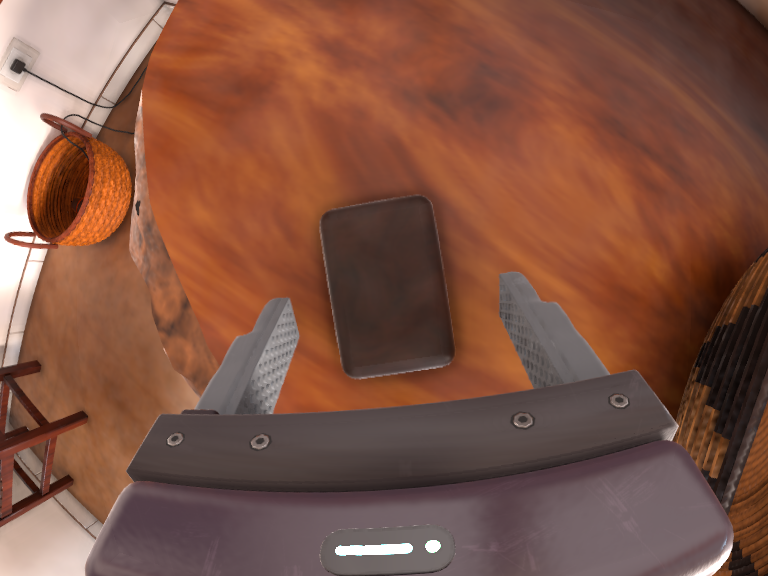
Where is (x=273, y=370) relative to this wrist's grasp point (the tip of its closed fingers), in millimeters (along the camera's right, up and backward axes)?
(-44, -21, 32)

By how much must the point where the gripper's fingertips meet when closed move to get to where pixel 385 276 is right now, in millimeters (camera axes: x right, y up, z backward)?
(-4, 13, -28)

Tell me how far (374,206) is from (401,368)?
0.269 ft

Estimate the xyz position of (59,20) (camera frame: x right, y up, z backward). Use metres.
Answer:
(-0.945, 0.779, -0.663)

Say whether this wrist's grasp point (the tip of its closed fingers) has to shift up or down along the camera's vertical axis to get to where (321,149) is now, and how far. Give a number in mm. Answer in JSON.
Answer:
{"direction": "up", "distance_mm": 91}

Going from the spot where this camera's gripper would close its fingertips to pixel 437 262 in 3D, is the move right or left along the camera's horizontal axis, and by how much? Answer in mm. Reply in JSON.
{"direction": "right", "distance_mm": 22}

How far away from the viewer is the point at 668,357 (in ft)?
0.689

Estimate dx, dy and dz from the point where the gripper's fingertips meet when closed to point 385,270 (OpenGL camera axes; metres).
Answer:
(-0.004, 0.016, -0.028)

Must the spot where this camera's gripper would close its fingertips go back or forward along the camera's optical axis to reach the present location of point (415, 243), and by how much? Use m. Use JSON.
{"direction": "forward", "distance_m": 0.027}

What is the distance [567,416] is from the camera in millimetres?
65

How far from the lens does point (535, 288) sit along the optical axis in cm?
21.6

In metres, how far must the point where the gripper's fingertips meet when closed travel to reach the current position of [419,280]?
0.032

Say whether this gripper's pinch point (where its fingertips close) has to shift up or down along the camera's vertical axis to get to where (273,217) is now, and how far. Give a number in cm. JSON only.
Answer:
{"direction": "up", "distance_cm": 5.0}

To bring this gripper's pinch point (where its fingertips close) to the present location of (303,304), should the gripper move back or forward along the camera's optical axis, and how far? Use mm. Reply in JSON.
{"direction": "forward", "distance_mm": 61}

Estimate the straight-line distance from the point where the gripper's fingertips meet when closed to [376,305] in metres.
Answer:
0.030

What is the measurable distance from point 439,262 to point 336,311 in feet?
0.187

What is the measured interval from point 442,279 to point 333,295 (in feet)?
0.181

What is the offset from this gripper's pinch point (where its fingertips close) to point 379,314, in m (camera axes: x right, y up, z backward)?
(-0.007, -0.005, -0.029)

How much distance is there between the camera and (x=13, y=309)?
3.376 feet

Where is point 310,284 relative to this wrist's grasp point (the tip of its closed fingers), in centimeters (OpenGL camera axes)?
(-4.8, 1.0, -6.1)
